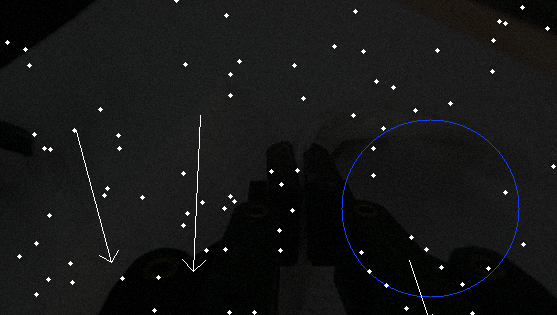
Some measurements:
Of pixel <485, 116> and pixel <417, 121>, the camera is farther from pixel <485, 116>.
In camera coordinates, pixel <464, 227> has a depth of 18.6 centimeters.
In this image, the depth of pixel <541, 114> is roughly 20.6 centimeters.
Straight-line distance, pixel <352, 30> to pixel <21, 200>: 35.9 centimeters.
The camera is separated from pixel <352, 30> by 28.3 centimeters.
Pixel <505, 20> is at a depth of 25.0 centimeters.
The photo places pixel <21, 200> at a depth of 26.9 centimeters.
